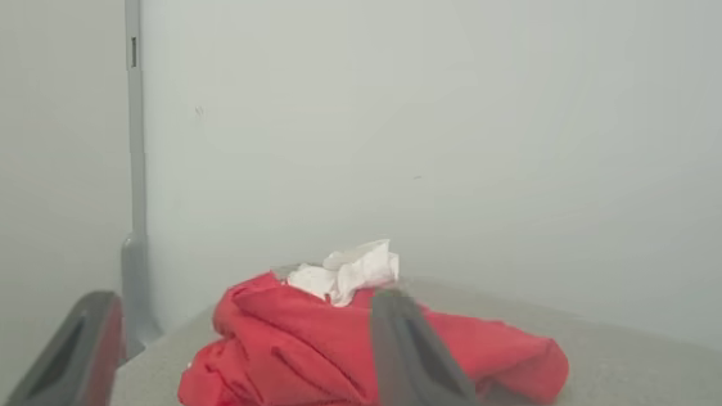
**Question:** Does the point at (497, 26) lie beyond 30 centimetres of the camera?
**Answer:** yes

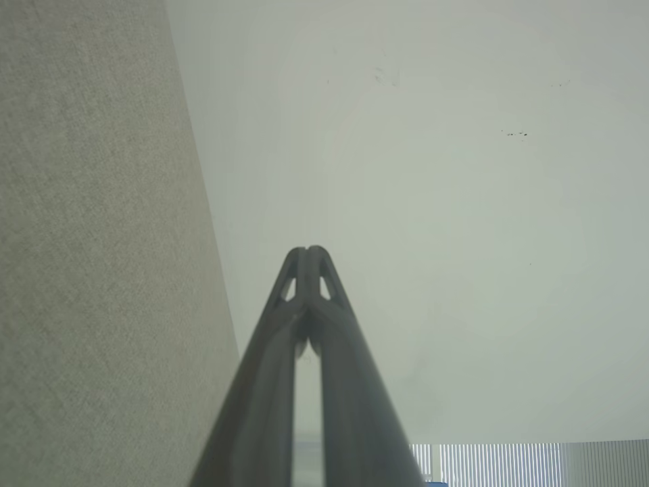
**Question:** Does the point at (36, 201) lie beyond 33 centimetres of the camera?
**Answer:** no

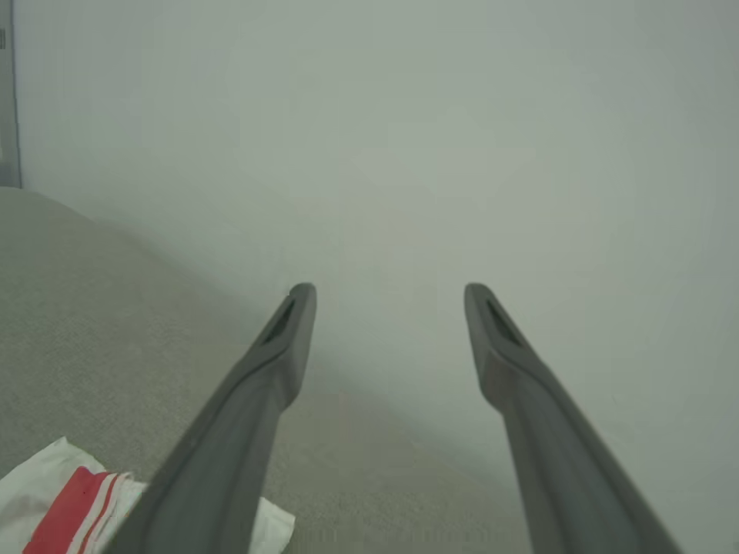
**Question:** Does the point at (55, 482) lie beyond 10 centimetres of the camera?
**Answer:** yes

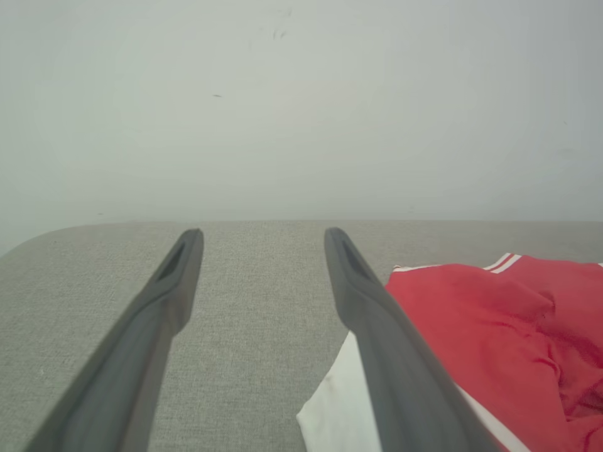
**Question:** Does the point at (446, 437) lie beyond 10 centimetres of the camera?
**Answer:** no

